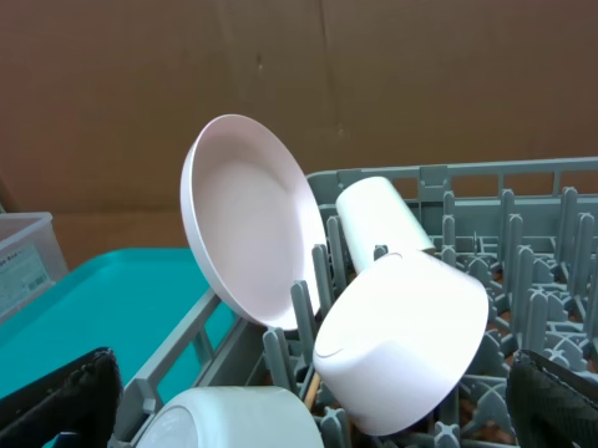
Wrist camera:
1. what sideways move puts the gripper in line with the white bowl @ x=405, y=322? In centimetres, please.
4.8 centimetres right
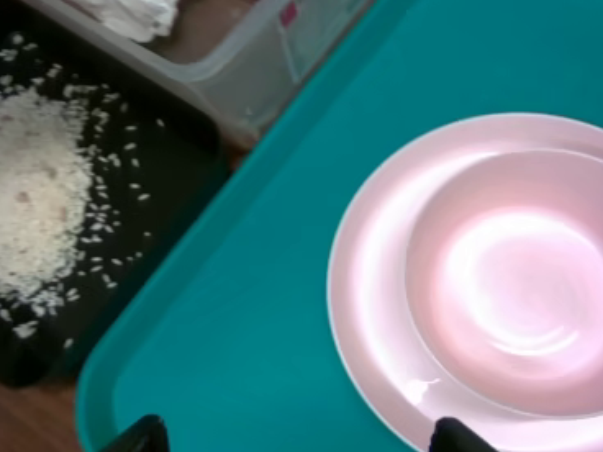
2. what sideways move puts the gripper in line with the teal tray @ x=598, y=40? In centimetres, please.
17.7 centimetres right
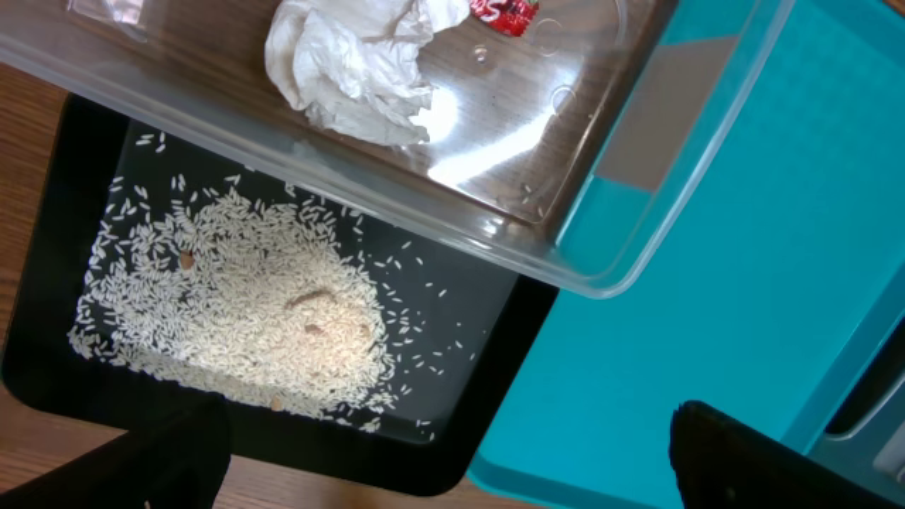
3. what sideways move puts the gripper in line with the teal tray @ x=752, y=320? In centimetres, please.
23.7 centimetres right
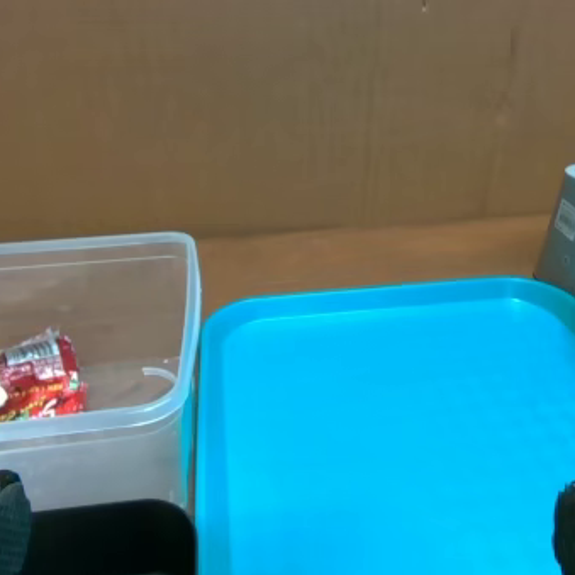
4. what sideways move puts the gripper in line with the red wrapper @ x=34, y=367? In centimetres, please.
16.7 centimetres left
